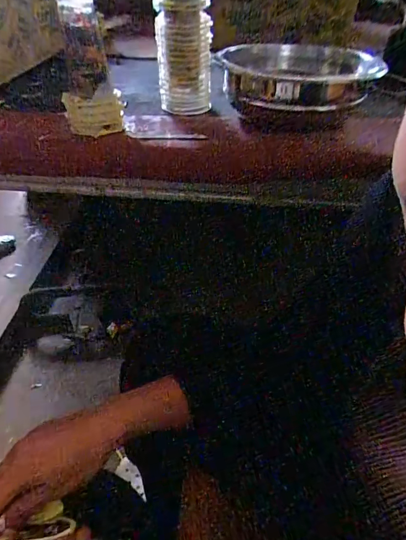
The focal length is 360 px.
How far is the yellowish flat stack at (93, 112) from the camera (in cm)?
48.3
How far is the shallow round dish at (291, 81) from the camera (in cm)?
52.1
